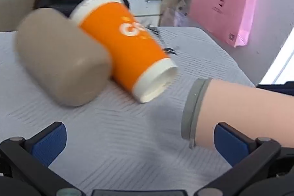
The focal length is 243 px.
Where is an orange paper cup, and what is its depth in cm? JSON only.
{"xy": [132, 45], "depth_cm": 26.9}
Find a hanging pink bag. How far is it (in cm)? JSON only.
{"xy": [224, 5], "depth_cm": 89.3}
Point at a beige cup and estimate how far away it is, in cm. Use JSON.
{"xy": [62, 59], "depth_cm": 22.3}
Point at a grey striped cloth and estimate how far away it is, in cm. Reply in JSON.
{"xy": [122, 127], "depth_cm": 25.5}
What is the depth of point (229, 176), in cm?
6.8
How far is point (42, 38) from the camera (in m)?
0.24
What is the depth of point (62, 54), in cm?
22.6
